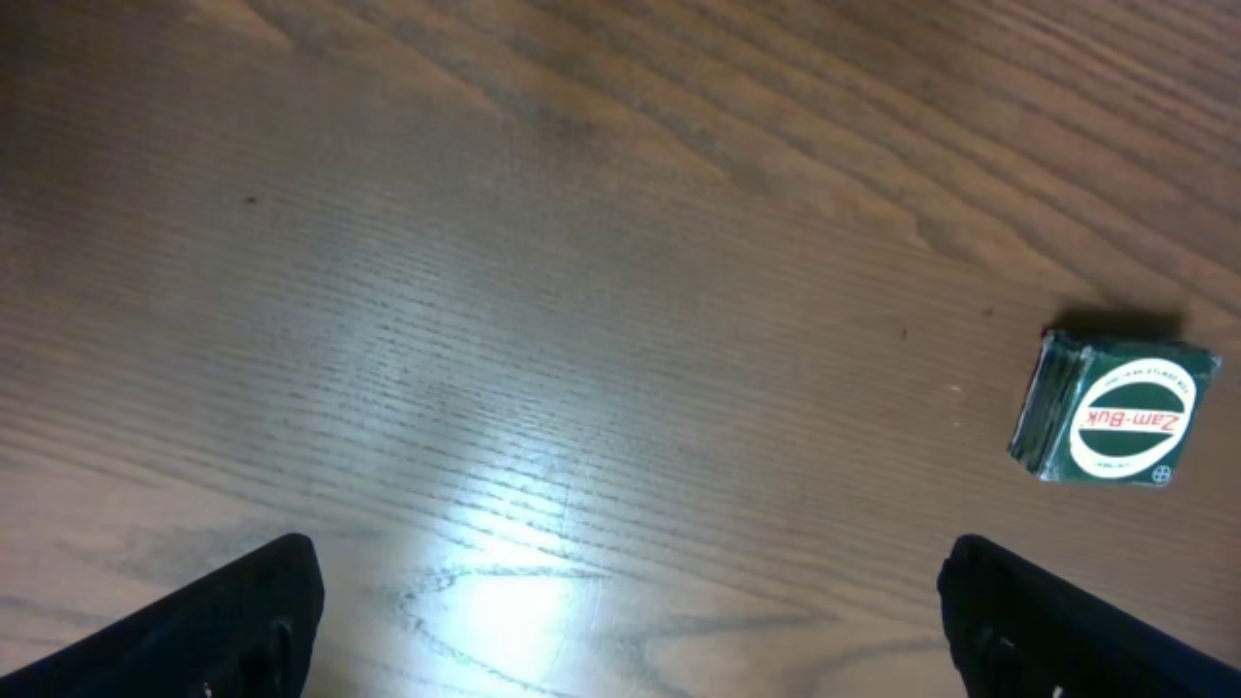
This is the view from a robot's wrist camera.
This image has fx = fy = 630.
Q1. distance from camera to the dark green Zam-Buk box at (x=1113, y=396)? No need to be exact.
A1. 0.26 m

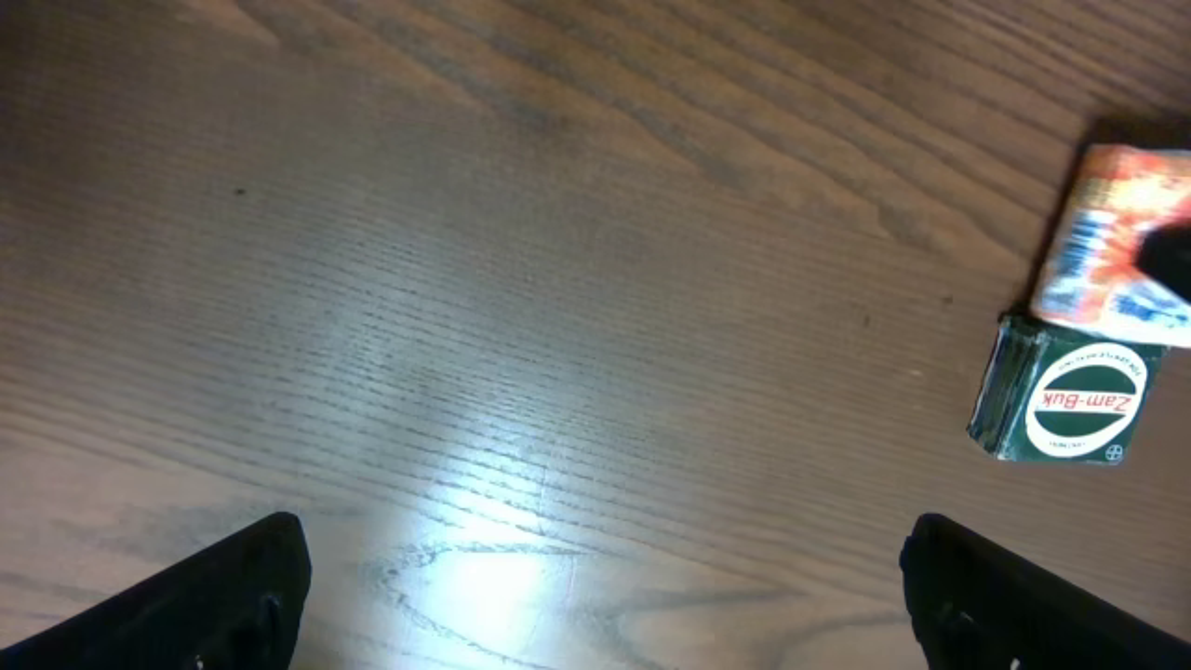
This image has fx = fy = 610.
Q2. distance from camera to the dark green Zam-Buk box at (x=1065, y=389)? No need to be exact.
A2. 0.26 m

